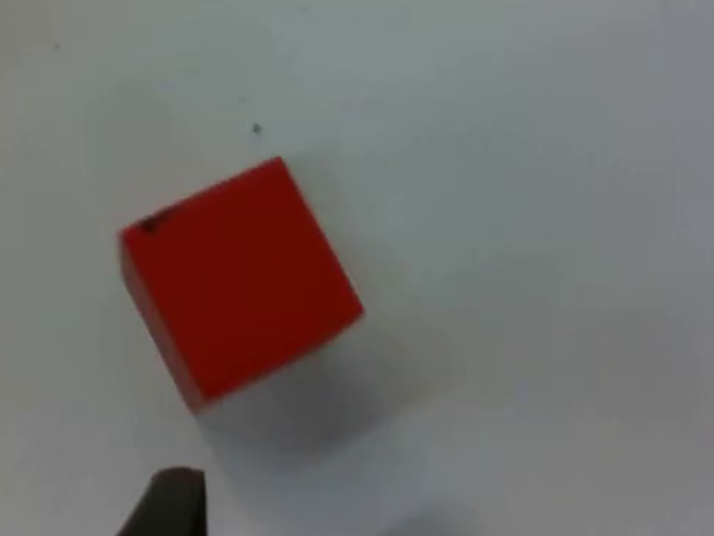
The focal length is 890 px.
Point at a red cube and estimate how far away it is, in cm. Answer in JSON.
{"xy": [238, 284], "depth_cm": 23.0}
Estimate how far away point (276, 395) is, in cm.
27.7
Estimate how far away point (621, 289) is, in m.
0.300
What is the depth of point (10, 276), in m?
0.273
